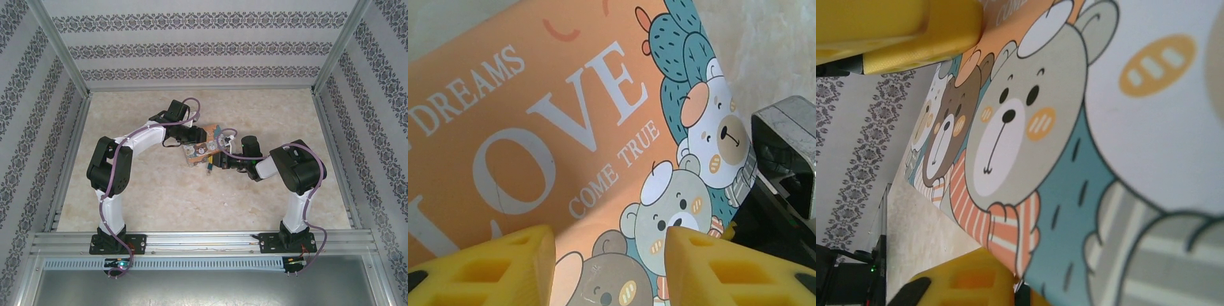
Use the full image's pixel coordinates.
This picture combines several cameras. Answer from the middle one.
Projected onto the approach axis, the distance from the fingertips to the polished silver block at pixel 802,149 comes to four centimetres.
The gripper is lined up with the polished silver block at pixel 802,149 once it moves eight centimetres right and one centimetre up.
